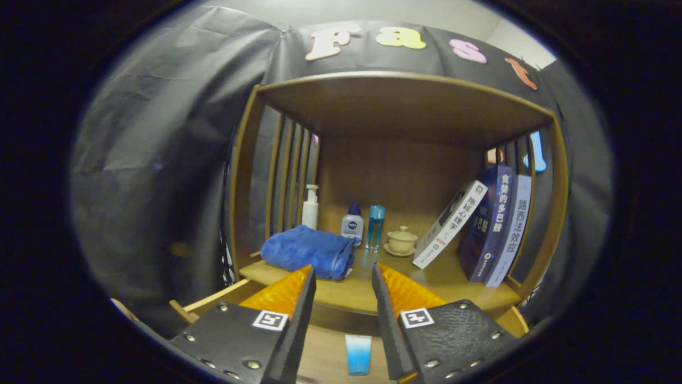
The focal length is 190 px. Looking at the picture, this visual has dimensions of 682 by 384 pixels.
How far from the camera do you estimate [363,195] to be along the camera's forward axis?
21.78 inches

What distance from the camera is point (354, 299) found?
236 mm

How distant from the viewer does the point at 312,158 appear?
0.558 m

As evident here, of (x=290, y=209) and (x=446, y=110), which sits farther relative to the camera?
(x=290, y=209)

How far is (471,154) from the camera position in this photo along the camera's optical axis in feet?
1.509

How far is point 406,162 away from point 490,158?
26.9 cm

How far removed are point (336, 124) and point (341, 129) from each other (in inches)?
1.76

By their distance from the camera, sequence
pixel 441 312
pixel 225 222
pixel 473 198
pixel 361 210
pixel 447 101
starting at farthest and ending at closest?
pixel 225 222
pixel 361 210
pixel 473 198
pixel 447 101
pixel 441 312

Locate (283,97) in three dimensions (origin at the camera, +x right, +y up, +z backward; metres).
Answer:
(-0.111, 0.209, -0.300)

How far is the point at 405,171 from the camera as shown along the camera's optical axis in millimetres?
520

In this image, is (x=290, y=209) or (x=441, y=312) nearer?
(x=441, y=312)

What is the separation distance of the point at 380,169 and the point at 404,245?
0.861 feet

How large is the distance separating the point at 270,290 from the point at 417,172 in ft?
1.687

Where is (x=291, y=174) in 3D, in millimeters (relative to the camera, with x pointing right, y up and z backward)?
(-122, 49, -447)

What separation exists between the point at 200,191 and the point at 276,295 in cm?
65.3

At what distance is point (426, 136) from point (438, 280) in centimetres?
40.5

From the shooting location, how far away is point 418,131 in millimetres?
415

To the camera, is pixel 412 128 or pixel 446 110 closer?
pixel 446 110

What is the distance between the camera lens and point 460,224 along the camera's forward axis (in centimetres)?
31.7

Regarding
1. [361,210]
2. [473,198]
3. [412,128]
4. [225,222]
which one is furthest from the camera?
[225,222]

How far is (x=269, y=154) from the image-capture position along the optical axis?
684mm

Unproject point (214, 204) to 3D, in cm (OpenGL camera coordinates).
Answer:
(-48.0, -5.2, -58.1)

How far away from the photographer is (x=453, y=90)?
0.655 feet
